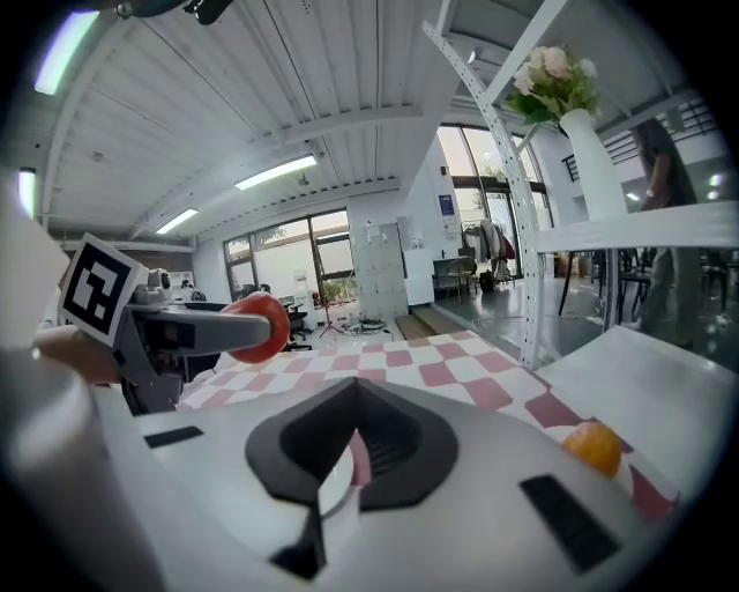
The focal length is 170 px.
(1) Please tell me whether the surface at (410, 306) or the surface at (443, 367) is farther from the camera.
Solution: The surface at (410, 306).
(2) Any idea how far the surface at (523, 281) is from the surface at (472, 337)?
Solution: 4.50m.
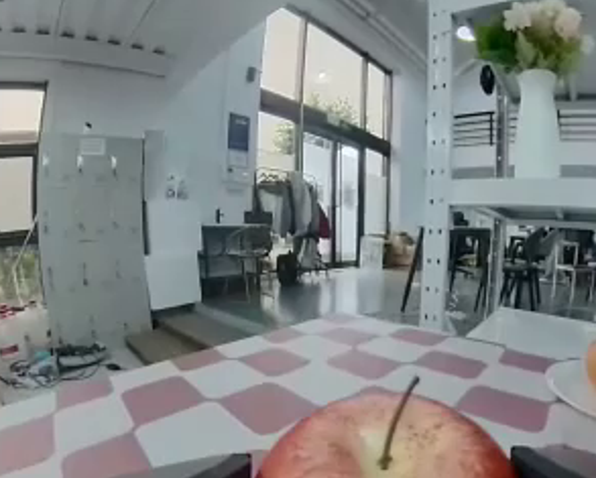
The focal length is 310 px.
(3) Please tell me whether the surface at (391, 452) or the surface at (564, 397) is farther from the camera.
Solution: The surface at (564, 397).
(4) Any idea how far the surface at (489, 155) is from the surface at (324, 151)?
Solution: 3.40m.
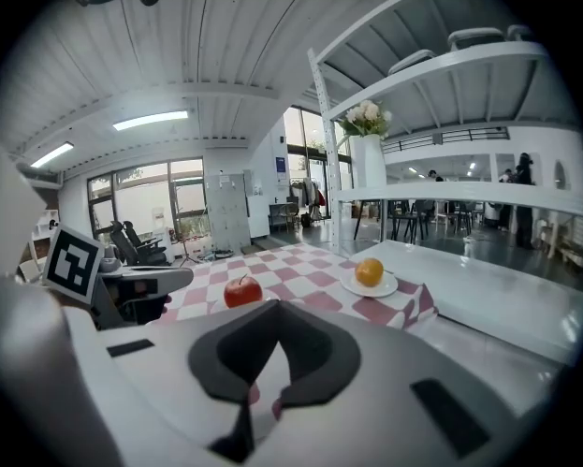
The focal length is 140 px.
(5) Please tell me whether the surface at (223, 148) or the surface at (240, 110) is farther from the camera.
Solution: The surface at (223, 148).
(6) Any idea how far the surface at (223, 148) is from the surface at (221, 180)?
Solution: 0.99m.
